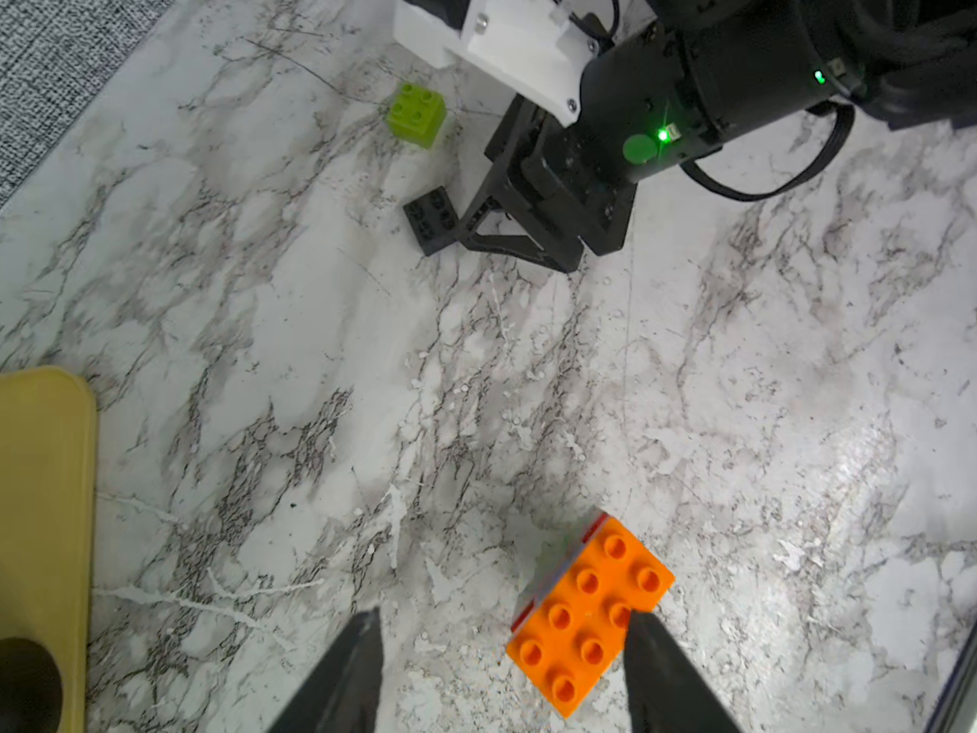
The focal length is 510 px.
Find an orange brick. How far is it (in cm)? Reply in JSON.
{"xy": [566, 641], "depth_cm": 19.0}
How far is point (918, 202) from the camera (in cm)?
34.0
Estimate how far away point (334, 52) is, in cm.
38.8
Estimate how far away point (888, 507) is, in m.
0.304
